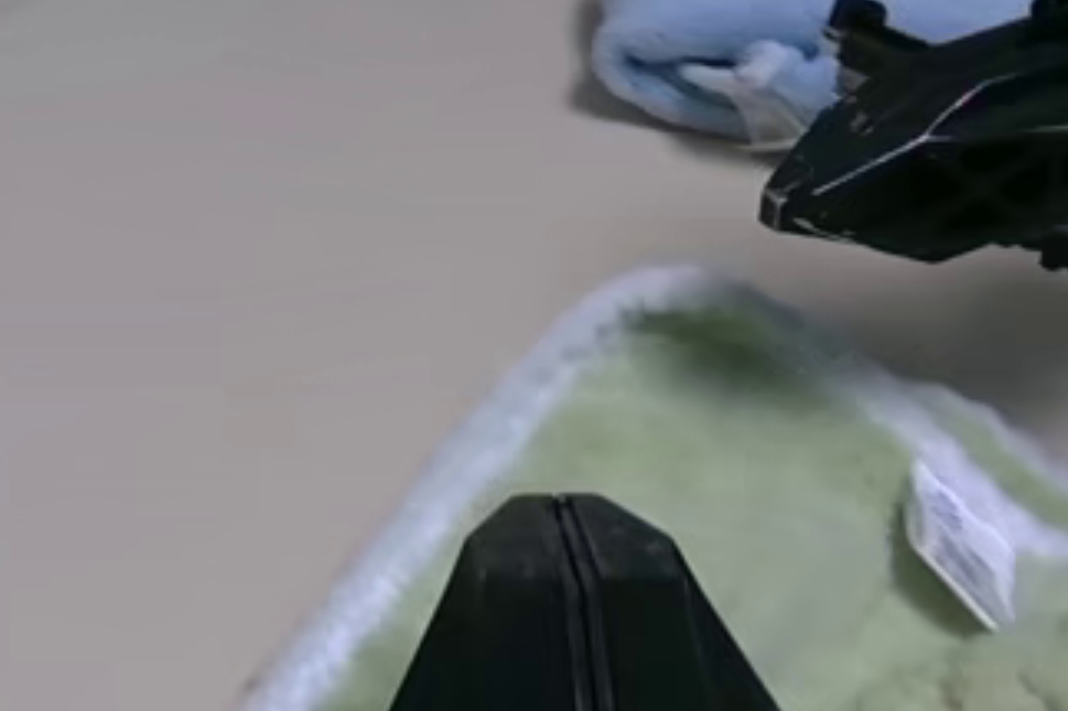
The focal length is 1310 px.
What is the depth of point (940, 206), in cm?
20.6
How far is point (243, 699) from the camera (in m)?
0.231
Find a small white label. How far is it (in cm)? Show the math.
Pixel: (957, 543)
Opposite edges: (910, 496), (1012, 599)
Apparent span = sqrt((1012 - 910)**2 + (599 - 496)**2) = 145 px
Physical span ~ 2.4 cm
Distance = focal length * physical span / apparent span = 1310 * 2.4 / 145 = 21.7 cm
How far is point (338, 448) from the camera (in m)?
0.285
